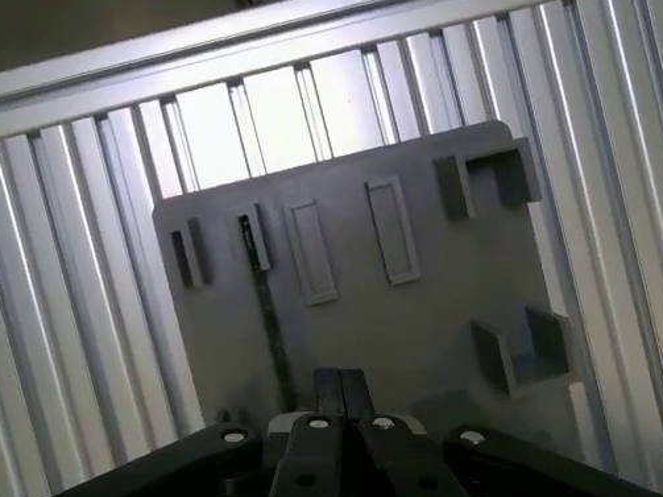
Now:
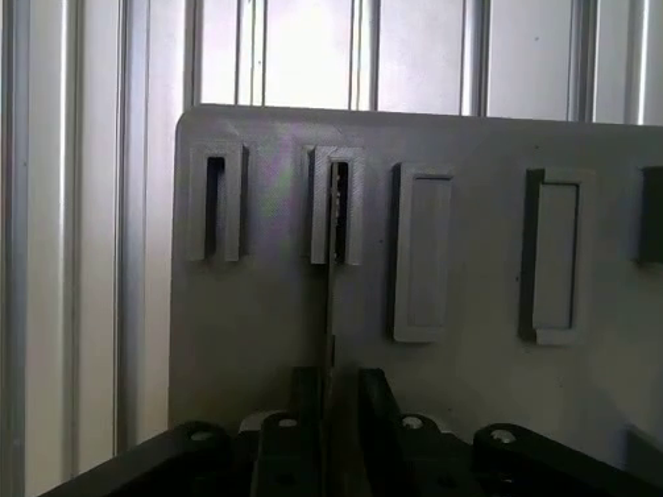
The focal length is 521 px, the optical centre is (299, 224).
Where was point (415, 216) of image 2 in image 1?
[300, 231]
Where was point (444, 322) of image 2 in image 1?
[337, 287]
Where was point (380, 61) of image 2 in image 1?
[260, 144]
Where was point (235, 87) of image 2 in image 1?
[180, 184]
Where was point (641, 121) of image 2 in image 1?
[430, 132]
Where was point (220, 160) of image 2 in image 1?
[179, 232]
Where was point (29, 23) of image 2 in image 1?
[53, 182]
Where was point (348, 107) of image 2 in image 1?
[249, 176]
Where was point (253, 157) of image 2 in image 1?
[198, 224]
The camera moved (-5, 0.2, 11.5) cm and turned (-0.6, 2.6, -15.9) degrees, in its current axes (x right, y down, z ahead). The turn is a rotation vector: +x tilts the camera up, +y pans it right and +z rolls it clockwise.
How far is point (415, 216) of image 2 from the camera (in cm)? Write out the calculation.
Match in image 1: (300, 231)
Lens distortion: small
Without the rotation = (300, 231) rotated by (0.6, -2.6, 15.9) degrees = (275, 222)
Parallax in x = 275 - 415 = -140 px
Pixels from centre = 275 - 299 = -24 px
Depth = (focal length × move right - pixels from centre × move ahead) / parallax = (521 × (-5) - (-24) × 11.5) / (-140) = (-2605 - (-276)) / (-140) = -2329 / (-140) = 16.6 cm
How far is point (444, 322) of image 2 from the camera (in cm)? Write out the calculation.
Match in image 1: (337, 287)
Lens distortion: small
Without the rotation = (337, 287) rotated by (0.6, -2.6, 15.9) degrees = (296, 286)
Parallax in x = 296 - 444 = -148 px
Pixels from centre = 296 - 299 = -3 px
Depth = (focal length × move right - pixels from centre × move ahead) / parallax = (521 × (-5) - (-3) × 11.5) / (-148) = (-2605 - (-34.5)) / (-148) = -2570.5 / (-148) = 17.4 cm
